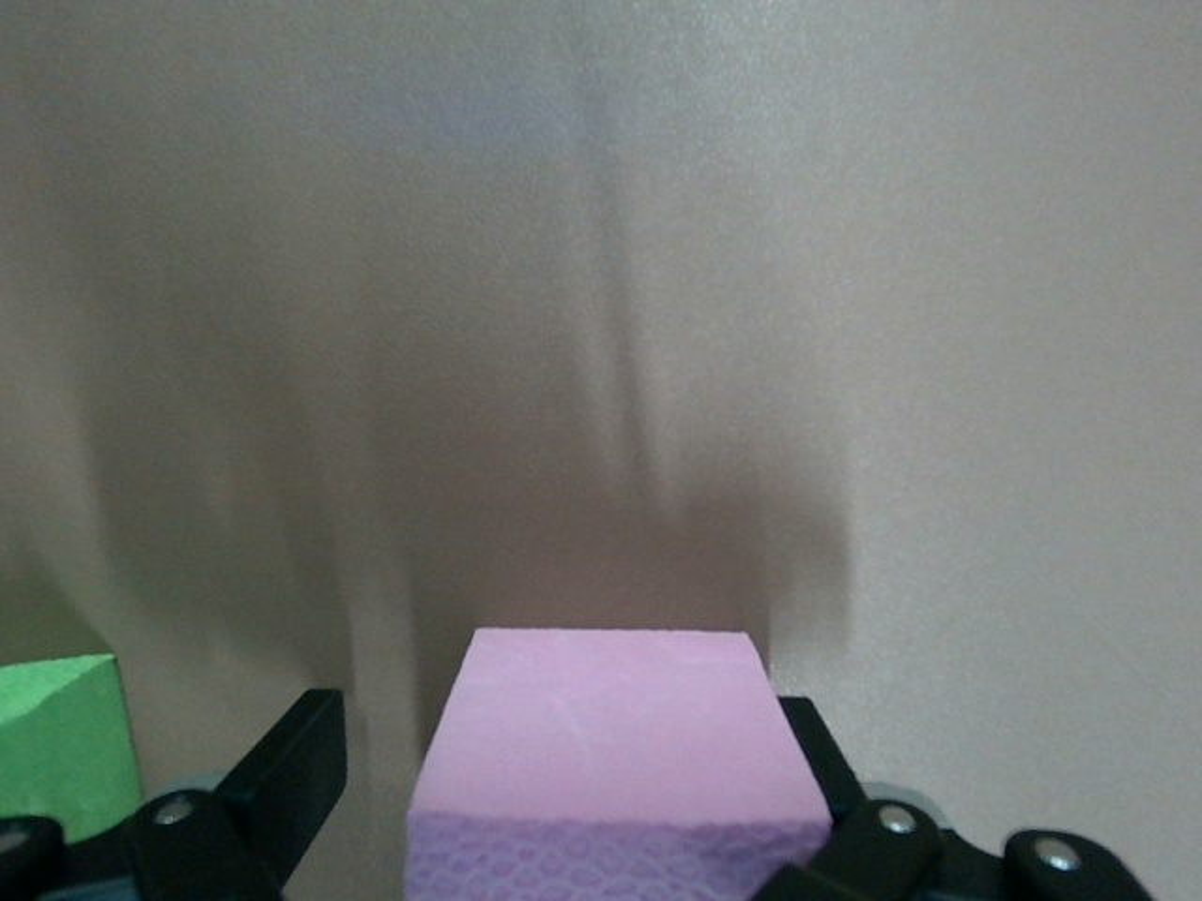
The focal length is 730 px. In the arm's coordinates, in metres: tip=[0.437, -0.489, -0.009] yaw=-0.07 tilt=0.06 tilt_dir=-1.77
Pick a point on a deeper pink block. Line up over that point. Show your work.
Deeper pink block: at (607, 764)
Spot straight below the gripper: (561, 733)
Gap right in the image ≈ 0.012 m
Gap up in the image ≈ 0.021 m, after correcting for the viewing angle (in raw pixels, the point is below the landing spot)
Image right, in the arm's axes = (cos(yaw), sin(yaw)) = (cos(-0.07), sin(-0.07)) = (0.998, -0.070)
Image up, in the arm's axes = (-sin(yaw), cos(yaw)) = (0.070, 0.998)
Move = gap right × image right + gap up × image up = 0.012 × (0.998, -0.070) + 0.021 × (0.070, 0.998) = (0.013, 0.020) m
Goal = tip + move = (0.437, -0.489) + (0.013, 0.020) = (0.450, -0.469) m
Length of the move = √(0.013² + 0.020²) = 0.024 m
Lined up before the move (within 0.02 m)? 0.024 ≥ 0.02, so no
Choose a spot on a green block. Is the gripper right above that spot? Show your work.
Green block: at (68, 764)
Spot straight below the gripper: (561, 733)
Gap right in the image ≈ -0.100 m
Gap up in the image ≈ 0.004 m
Image right, in the arm's axes = (cos(yaw), sin(yaw)) = (cos(-0.07), sin(-0.07)) = (0.998, -0.070)
Image up, in the arm's axes = (-sin(yaw), cos(yaw)) = (0.070, 0.998)
Move = gap right × image right + gap up × image up = -0.100 × (0.998, -0.070) + 0.004 × (0.070, 0.998) = (-0.100, 0.011) m
Goal = tip + move = (0.437, -0.489) + (-0.100, 0.011) = (0.337, -0.478) m
Length of the move = √((-0.100)² + 0.011²) = 0.101 m
Lined up (within 0.02 m)? 0.101 ≥ 0.02, so no
